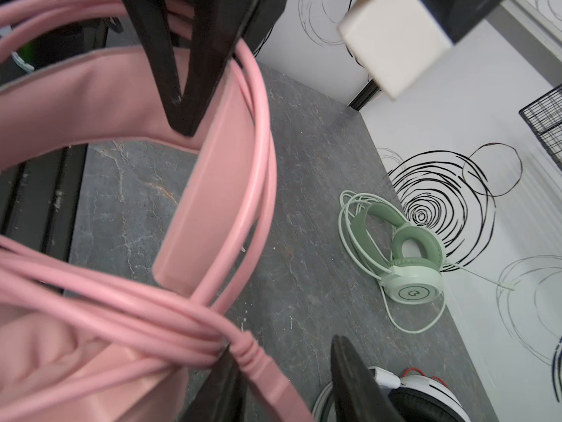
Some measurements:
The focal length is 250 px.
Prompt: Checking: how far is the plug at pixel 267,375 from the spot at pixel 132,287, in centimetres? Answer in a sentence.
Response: The spot at pixel 132,287 lies at a distance from the plug at pixel 267,375 of about 5 centimetres.

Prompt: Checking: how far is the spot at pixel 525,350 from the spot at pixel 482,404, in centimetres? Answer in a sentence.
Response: The spot at pixel 482,404 lies at a distance from the spot at pixel 525,350 of about 14 centimetres.

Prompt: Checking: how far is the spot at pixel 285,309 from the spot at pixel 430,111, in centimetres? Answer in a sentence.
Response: The spot at pixel 430,111 lies at a distance from the spot at pixel 285,309 of about 69 centimetres.

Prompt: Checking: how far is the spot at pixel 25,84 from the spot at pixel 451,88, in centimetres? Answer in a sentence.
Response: The spot at pixel 451,88 lies at a distance from the spot at pixel 25,84 of about 85 centimetres.

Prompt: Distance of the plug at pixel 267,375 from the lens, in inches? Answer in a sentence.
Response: The plug at pixel 267,375 sits 3 inches from the camera.

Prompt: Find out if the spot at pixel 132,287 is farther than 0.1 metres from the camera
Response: No

